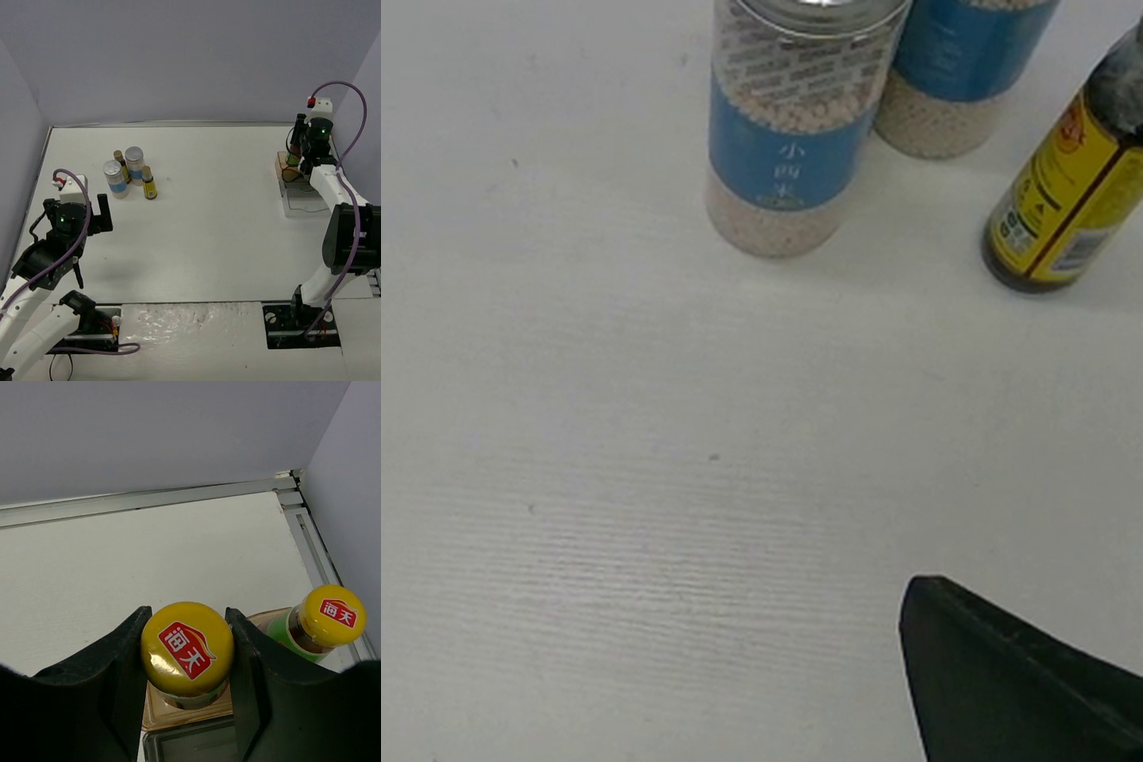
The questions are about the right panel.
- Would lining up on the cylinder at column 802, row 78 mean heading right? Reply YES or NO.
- YES.
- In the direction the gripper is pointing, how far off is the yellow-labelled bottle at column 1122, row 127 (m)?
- About 0.179 m.
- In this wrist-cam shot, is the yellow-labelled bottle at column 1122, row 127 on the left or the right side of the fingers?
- It's right for the yellow-labelled bottle at column 1122, row 127.
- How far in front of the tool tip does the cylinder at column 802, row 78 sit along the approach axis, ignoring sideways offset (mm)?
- Approx. 182 mm.
